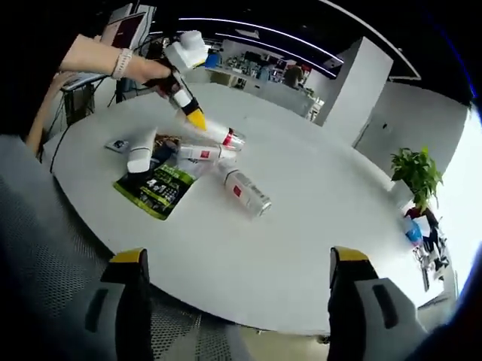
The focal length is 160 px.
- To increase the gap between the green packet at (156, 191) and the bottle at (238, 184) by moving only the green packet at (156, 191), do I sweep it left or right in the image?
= left
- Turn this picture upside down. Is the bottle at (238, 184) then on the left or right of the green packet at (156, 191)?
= left
